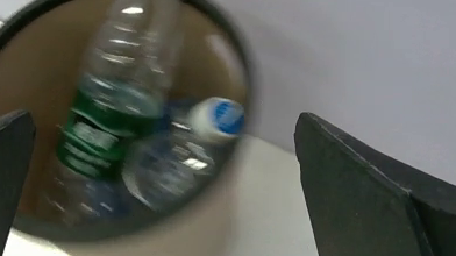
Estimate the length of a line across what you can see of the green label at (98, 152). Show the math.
True size: about 5.0 cm
Opposite edges: (90, 177), (115, 110)
Size in the image = sqrt((115 - 90)^2 + (177 - 110)^2) = 72 px
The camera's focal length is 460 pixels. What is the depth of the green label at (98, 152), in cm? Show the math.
Depth = focal length * true size / size in the image = 460 * 5.0 / 72 = 31.9 cm
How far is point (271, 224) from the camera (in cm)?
47.0
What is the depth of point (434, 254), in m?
0.067
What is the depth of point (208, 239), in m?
0.460
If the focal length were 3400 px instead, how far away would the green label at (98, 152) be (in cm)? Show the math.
Depth = focal length * true size / size in the image = 3400 * 5.0 / 72 = 236.1 cm
